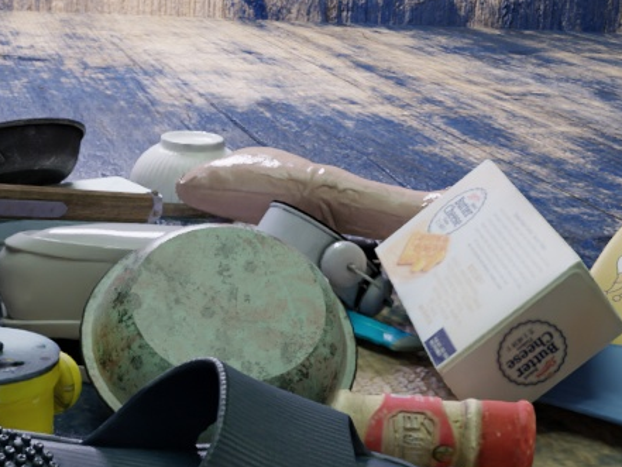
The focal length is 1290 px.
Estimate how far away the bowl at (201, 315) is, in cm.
71.8
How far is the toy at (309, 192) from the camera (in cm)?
102.4
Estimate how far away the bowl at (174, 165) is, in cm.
121.2
